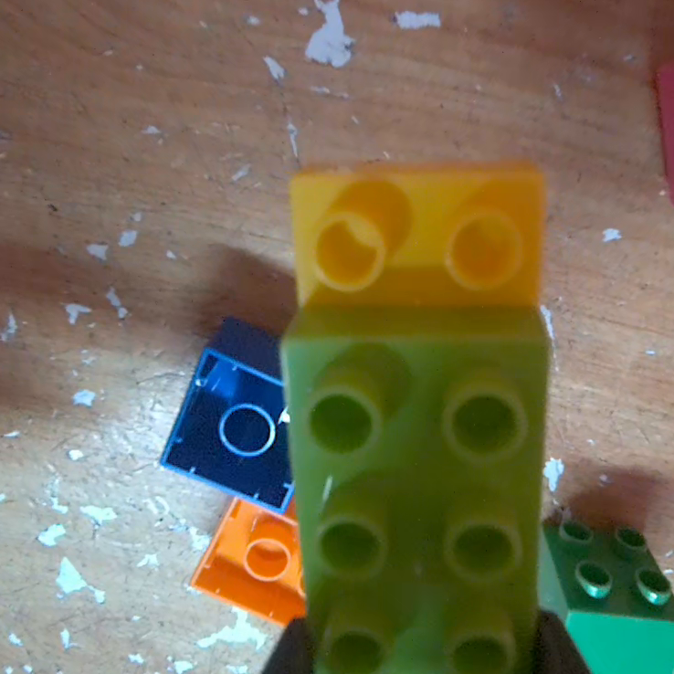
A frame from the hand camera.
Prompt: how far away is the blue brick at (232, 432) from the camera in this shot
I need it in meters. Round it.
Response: 0.15 m or so.

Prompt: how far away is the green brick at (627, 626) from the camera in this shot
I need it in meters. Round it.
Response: 0.16 m or so.

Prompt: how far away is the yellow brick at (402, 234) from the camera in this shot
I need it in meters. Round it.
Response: 0.07 m or so.

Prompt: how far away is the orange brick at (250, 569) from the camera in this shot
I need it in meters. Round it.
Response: 0.17 m or so.

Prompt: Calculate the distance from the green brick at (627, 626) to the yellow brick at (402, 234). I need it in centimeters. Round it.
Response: Around 13 cm, point to point.

